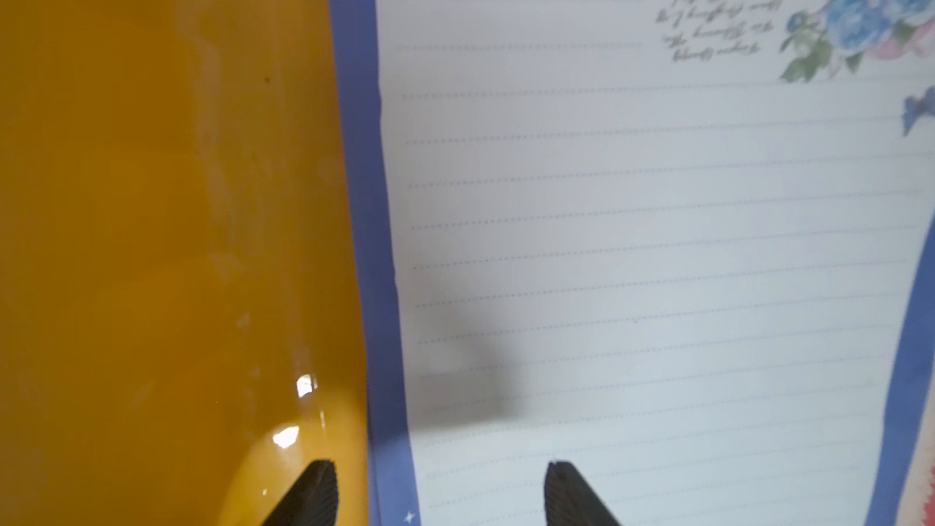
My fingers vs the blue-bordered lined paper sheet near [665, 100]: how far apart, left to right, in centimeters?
right: 5.6 centimeters
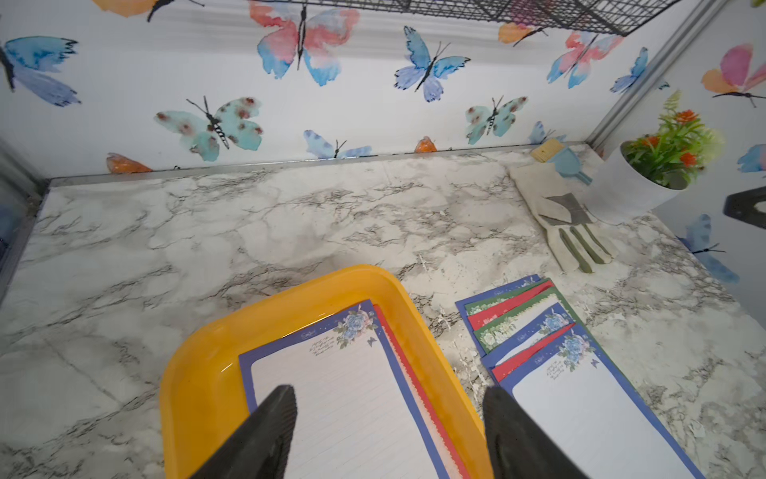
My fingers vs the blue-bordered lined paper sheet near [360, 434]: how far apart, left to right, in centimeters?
left: 2.9 centimeters
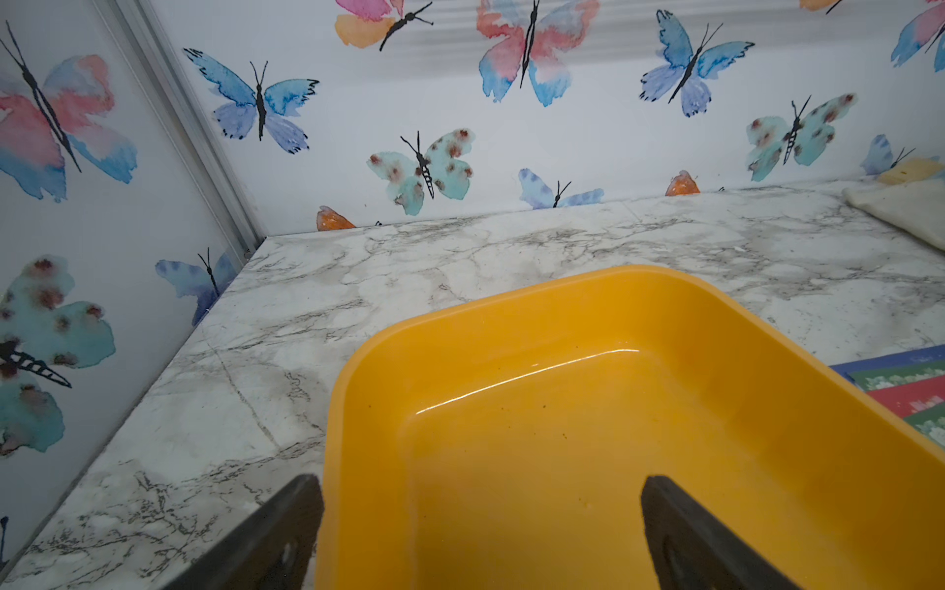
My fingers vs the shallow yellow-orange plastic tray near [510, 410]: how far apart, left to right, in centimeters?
right: 2.3 centimeters
